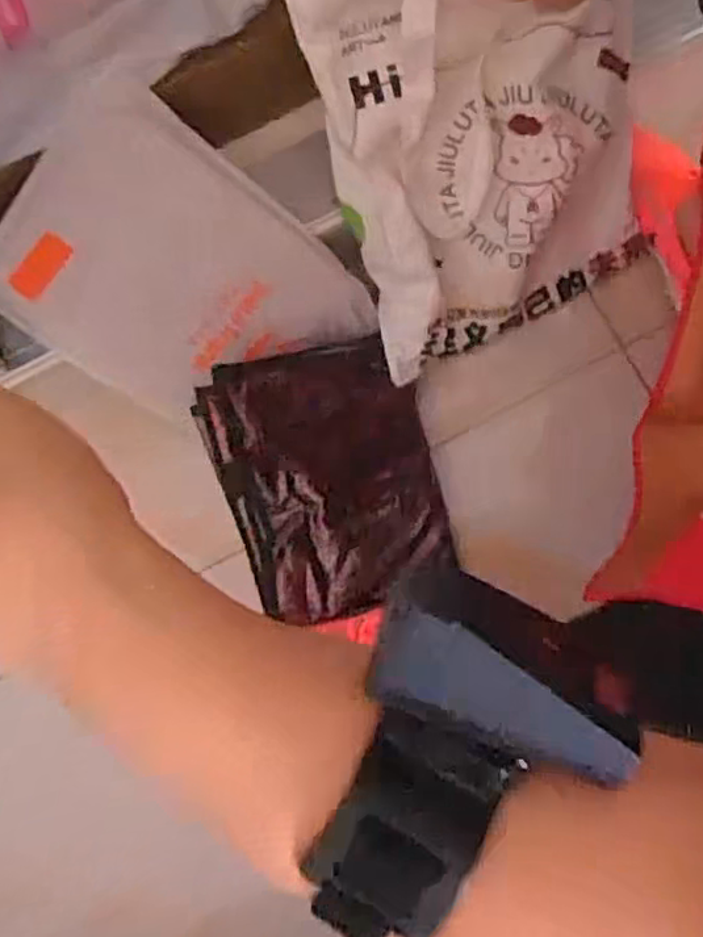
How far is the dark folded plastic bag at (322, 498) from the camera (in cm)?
70.0
